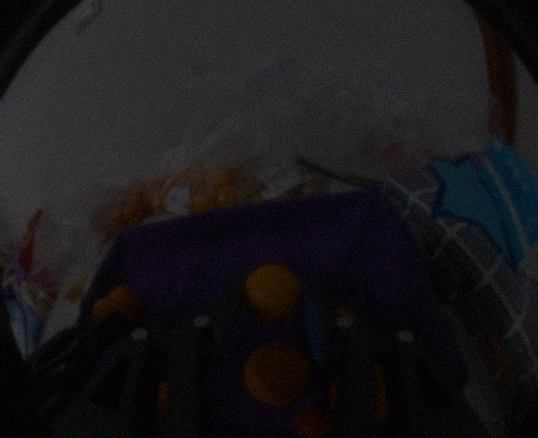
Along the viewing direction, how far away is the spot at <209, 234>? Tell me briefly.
The depth of the spot at <209, 234> is 218 millimeters.
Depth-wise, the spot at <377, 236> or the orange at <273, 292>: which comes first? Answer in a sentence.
In the comparison between the spot at <377, 236> and the orange at <273, 292>, the closer to the camera is the orange at <273, 292>.
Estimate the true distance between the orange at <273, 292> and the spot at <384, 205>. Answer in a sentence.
As the crow flies, the orange at <273, 292> to the spot at <384, 205> is 124 millimeters.
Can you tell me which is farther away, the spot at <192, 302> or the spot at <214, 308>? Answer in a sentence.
Of the spot at <192, 302> and the spot at <214, 308>, the one farther from the camera is the spot at <192, 302>.
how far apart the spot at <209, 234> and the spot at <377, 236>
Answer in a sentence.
The spot at <209, 234> and the spot at <377, 236> sit about 167 millimeters from each other.
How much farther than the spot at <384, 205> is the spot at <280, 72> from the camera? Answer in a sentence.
With the spot at <384, 205> set to zero depth, the spot at <280, 72> sits at 83 millimeters.
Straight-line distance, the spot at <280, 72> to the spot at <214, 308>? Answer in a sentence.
A straight line from the spot at <280, 72> to the spot at <214, 308> would be 313 millimeters long.
